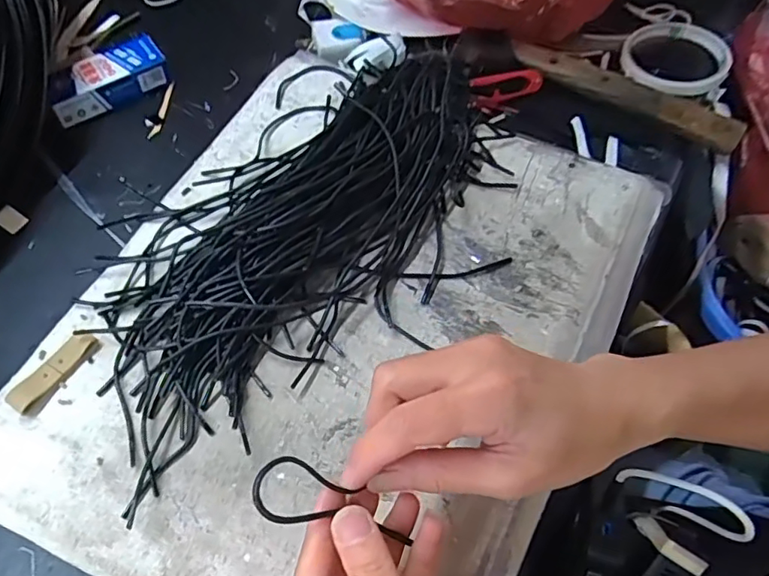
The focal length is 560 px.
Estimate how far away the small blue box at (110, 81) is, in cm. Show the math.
Endpoints: (52, 105), (164, 55)
Actual span ≈ 10.7 cm
Span in pixels = sqrt((164 - 52)^2 + (105 - 55)^2) = 123 px
Distance = focal length * actual span / span in pixels = 560 * 10.7 / 123 = 48.7 cm
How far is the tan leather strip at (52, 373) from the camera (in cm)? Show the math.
Endpoints: (12, 409), (93, 335)
Actual span ≈ 6.6 cm
Span in pixels = sqrt((93 - 12)^2 + (409 - 335)^2) = 110 px
Distance = focal length * actual span / span in pixels = 560 * 6.6 / 110 = 33.6 cm
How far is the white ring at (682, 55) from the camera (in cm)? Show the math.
Endpoints: (623, 41), (730, 70)
Actual span ≈ 9.6 cm
Span in pixels = sqrt((730 - 623)^2 + (70 - 41)^2) = 111 px
Distance = focal length * actual span / span in pixels = 560 * 9.6 / 111 = 48.4 cm
